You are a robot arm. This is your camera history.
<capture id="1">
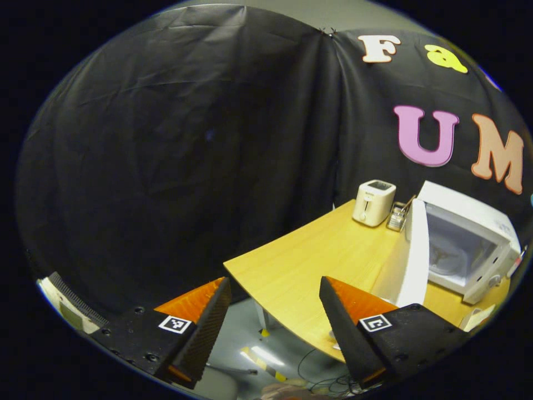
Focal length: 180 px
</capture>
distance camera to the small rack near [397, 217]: 23.3 inches.
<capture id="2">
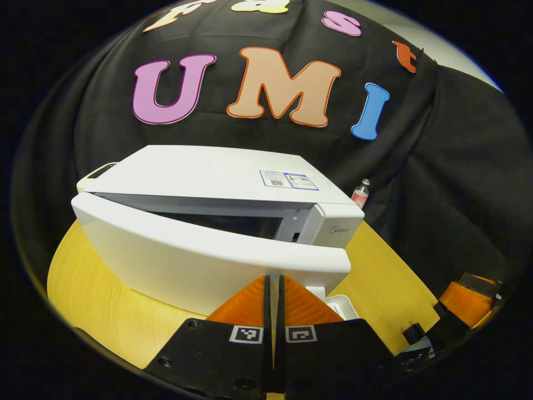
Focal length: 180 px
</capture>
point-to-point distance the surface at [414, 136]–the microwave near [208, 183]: 35.9 inches.
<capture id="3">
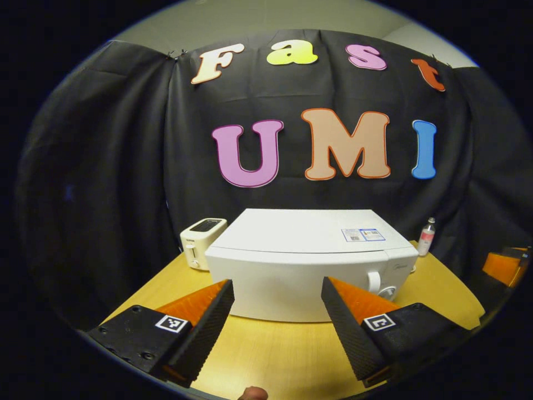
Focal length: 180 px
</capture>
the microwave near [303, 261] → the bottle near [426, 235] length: 22.4 inches.
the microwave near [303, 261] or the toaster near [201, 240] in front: The microwave.
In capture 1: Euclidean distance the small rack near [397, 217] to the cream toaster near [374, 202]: 5.7 inches.
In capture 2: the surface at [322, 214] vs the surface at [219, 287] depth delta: 2.5 inches.
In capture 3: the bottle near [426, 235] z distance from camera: 17.6 inches.
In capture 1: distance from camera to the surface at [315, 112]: 29.5 inches.
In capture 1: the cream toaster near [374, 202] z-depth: 23.3 inches.
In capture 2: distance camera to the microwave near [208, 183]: 8.8 inches.
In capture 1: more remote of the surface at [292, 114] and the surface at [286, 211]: The surface at [286, 211].
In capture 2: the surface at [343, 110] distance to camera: 20.7 inches.
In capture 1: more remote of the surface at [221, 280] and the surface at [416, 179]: The surface at [416, 179].
